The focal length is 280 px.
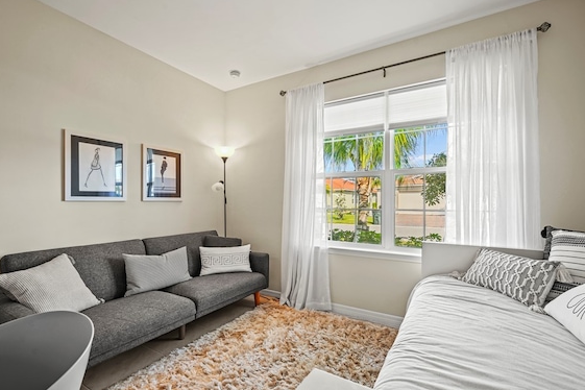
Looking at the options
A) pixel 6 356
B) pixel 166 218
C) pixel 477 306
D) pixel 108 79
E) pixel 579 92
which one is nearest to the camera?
pixel 6 356

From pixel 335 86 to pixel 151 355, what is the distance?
9.88 feet

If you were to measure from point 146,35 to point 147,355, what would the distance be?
2752mm

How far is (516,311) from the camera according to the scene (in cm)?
142

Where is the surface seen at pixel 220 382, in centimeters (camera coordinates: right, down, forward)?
(-46, 119, 173)

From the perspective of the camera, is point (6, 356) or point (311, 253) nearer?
point (6, 356)

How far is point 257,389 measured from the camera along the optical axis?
1671 millimetres

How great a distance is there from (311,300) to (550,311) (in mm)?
2022

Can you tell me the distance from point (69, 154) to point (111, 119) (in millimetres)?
510

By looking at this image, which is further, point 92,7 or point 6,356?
point 92,7

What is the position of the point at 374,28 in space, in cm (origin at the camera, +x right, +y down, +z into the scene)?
(73, -148, 253)

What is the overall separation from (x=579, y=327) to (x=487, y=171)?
134 centimetres

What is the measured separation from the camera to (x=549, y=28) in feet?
6.98

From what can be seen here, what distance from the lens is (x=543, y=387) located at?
2.74 feet

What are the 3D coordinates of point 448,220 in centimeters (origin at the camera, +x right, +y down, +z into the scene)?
(133, 22, 235)

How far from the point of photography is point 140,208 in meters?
2.87

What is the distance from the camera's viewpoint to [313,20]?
7.91ft

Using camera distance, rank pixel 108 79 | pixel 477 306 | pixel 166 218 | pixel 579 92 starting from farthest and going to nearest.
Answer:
pixel 166 218
pixel 108 79
pixel 579 92
pixel 477 306

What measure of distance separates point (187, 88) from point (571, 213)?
3828mm

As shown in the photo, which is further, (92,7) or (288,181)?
(288,181)

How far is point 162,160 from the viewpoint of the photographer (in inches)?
121

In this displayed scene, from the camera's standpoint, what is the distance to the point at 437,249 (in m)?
2.23

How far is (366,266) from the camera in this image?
280 centimetres
